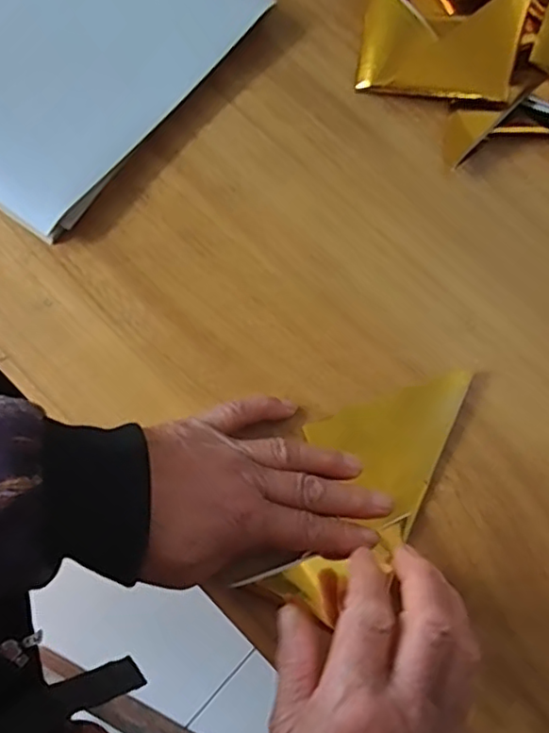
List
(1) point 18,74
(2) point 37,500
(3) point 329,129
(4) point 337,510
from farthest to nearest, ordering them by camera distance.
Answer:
(1) point 18,74
(3) point 329,129
(4) point 337,510
(2) point 37,500

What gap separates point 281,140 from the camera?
0.40m

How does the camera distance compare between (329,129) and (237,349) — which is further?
(329,129)

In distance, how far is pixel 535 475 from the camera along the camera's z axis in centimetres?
34.0

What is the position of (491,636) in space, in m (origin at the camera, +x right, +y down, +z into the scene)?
(0.113, 0.140, 0.313)

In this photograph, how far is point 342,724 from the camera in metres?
0.24

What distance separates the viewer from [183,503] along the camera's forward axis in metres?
0.27

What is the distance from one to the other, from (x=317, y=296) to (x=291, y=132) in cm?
11.2

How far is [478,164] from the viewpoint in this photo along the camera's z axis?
39.6cm

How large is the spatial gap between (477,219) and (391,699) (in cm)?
27.8

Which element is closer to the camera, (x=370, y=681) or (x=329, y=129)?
(x=370, y=681)

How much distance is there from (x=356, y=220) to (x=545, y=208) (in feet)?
0.39

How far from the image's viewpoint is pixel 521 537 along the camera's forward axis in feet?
1.07

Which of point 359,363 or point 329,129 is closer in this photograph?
point 359,363

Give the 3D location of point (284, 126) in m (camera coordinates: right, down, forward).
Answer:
(0.006, -0.151, 0.402)

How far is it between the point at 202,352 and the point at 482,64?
0.25m

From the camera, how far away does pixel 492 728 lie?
0.30 metres

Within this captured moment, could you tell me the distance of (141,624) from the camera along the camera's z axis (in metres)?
0.72

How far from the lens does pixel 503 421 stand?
0.35 meters

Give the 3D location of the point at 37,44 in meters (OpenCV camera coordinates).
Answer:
(-0.174, -0.236, 0.473)

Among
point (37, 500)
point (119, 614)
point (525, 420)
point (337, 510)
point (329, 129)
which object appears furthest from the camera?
point (119, 614)

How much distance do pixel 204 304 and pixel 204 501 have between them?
130 millimetres

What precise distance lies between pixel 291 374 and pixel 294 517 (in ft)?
0.29
